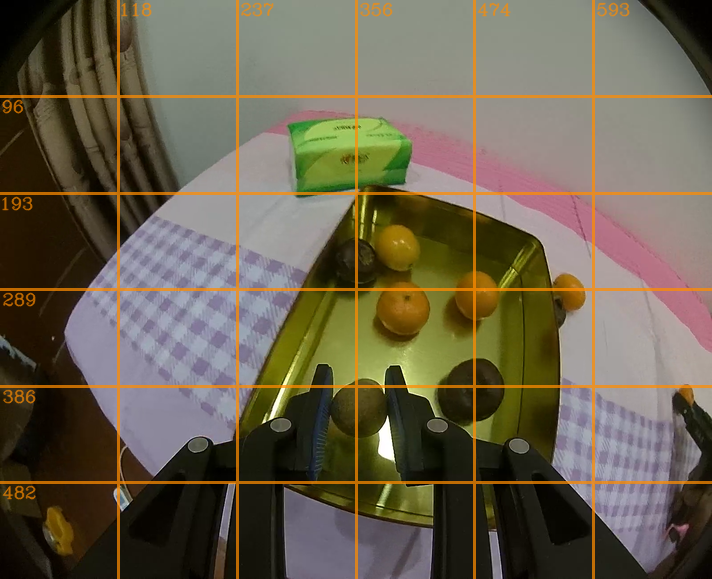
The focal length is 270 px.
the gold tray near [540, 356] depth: 16.6 cm
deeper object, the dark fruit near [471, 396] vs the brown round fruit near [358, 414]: the dark fruit
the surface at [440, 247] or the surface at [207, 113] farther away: the surface at [207, 113]
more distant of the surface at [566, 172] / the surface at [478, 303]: the surface at [566, 172]
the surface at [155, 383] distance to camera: 16.7 cm
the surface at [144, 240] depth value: 24.8 cm
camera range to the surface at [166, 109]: 56.7 cm
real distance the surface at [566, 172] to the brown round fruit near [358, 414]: 51.9 cm
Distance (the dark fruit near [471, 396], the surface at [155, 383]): 23.1 cm
